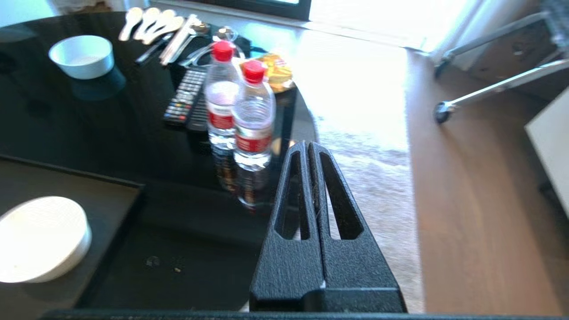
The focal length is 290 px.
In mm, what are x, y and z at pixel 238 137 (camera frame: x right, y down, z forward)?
(-77, -39, 475)

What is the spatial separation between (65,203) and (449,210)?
1.12 metres

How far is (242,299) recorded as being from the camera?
0.40 metres

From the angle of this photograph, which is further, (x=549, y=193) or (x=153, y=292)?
(x=549, y=193)

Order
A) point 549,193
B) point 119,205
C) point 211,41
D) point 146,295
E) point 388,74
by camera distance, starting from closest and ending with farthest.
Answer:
1. point 146,295
2. point 119,205
3. point 211,41
4. point 549,193
5. point 388,74

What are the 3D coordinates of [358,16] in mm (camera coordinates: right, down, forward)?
(453, -902, 1764)

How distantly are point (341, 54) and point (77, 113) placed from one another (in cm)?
132.0

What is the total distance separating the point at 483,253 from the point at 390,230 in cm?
32.6

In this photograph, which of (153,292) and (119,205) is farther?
(119,205)

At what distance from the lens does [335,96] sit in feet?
4.42

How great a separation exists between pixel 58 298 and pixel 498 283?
1126 millimetres

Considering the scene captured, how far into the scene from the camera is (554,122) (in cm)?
107.3

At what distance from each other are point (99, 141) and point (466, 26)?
5.380 feet

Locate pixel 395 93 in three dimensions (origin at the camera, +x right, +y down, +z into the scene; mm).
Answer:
(544, -333, 1399)

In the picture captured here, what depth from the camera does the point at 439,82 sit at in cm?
149.7

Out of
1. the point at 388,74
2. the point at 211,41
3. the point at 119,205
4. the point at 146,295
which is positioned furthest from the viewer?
the point at 388,74

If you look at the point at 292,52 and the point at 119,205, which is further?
the point at 292,52

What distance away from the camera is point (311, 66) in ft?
4.86

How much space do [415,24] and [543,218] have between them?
1130 mm

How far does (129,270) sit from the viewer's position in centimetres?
41.2

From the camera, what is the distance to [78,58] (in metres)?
0.68

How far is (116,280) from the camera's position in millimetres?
401

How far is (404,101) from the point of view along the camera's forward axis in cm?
136.8
